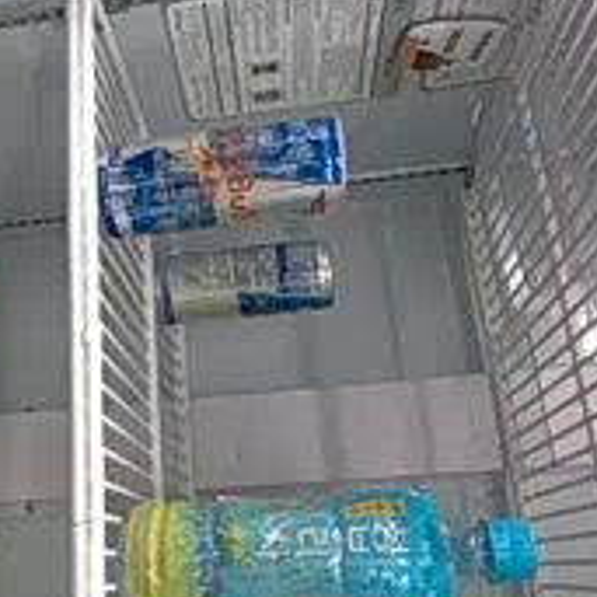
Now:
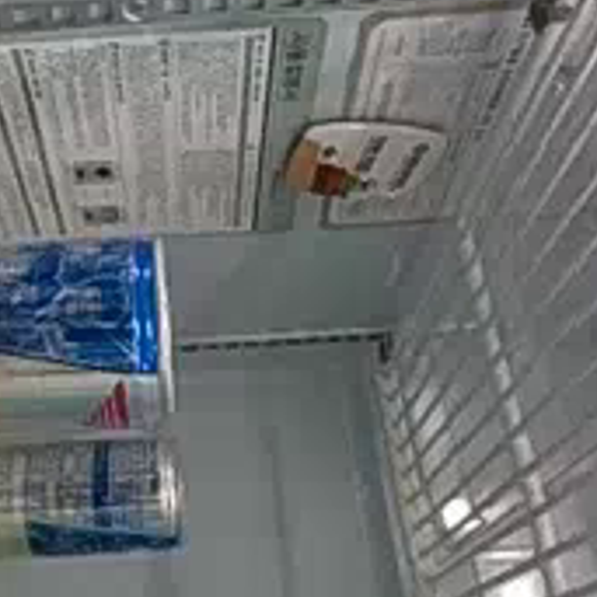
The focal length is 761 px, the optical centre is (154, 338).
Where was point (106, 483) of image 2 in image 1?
[285, 268]
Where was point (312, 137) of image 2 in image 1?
[413, 34]
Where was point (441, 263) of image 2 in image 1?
[505, 108]
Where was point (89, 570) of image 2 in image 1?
[256, 345]
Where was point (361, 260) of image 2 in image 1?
[449, 112]
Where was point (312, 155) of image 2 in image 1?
[413, 45]
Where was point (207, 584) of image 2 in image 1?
[340, 350]
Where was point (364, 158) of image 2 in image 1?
[449, 44]
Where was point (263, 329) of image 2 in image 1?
[376, 168]
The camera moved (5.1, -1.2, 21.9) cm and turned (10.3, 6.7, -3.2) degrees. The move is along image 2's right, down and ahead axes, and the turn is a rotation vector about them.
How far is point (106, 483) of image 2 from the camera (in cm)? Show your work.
In image 1: (285, 268)
Lens distortion: small
Without the rotation = (285, 268) rotated by (-10.3, -6.7, 3.2) degrees = (194, 410)
Disparity in x = 194 - 106 = 88 px
Pixels from centre = 194 - 154 = 40 px
Depth = (focal length * move right - pixels from centre * move ahead) / disparity = (761 * 5.1 - 40 * 21.9) / 88 = (3881.1 - 876) / 88 = 3005.1 / 88 = 34.1 cm
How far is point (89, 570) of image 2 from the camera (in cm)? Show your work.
In image 1: (256, 345)
Lens distortion: small
Without the rotation = (256, 345) rotated by (-10.3, -6.7, 3.2) degrees = (163, 486)
Disparity in y = 486 - 570 = -84 px
Pixels from centre = 486 - 338 = 148 px
Depth = (focal length * move down - pixels from centre * move ahead) / disparity = (761 * (-1.2) - 148 * 21.9) / (-84) = (-913.2 - 3241.2) / (-84) = -4154.4 / (-84) = 49.5 cm
